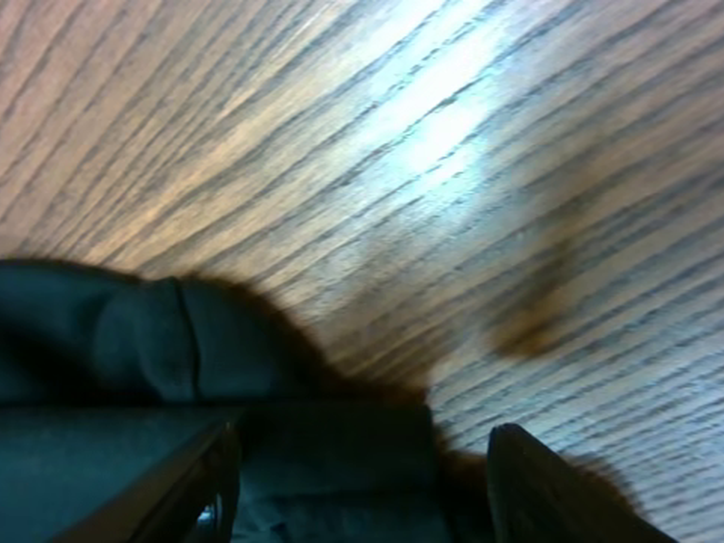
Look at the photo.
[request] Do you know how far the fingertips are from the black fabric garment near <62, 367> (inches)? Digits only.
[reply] 4.1
